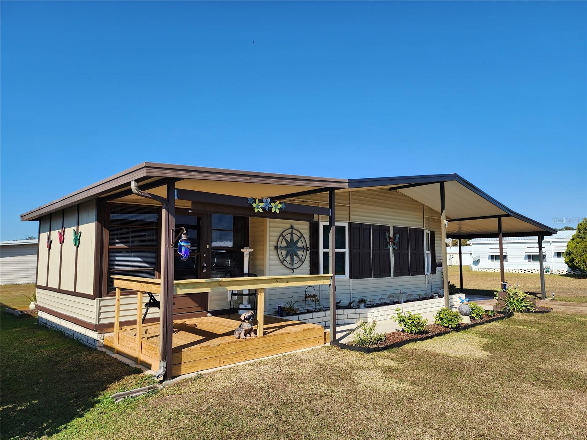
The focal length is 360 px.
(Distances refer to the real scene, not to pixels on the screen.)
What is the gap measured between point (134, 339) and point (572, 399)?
5.37 metres

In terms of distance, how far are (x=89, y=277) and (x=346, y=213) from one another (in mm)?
5809

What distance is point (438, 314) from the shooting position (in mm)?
7855

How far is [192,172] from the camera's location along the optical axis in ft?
14.3

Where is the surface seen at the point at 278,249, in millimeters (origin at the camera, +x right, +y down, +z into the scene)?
(-333, 638, 7863)

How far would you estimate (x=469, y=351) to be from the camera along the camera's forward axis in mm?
5832

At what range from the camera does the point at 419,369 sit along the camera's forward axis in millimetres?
4812

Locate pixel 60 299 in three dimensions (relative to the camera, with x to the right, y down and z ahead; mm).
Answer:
(-4789, 1642, 7391)

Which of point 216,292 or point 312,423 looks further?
point 216,292

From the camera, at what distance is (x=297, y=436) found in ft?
9.68

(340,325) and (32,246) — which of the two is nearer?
(340,325)

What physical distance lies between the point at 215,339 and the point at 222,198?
6.45 ft

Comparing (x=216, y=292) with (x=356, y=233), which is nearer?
(x=216, y=292)

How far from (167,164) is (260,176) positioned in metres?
1.32

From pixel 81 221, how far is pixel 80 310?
161 centimetres

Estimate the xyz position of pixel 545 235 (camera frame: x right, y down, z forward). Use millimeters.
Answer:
(9155, 553, 13039)

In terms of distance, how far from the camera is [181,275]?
6.75 meters

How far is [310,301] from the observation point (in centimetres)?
819

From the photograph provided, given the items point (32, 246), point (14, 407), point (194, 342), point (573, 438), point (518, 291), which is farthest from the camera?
point (32, 246)

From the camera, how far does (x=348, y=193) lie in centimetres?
913

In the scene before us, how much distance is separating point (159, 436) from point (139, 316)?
77.6 inches

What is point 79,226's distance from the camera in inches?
262

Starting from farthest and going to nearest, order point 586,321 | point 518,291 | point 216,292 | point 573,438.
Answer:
1. point 518,291
2. point 586,321
3. point 216,292
4. point 573,438
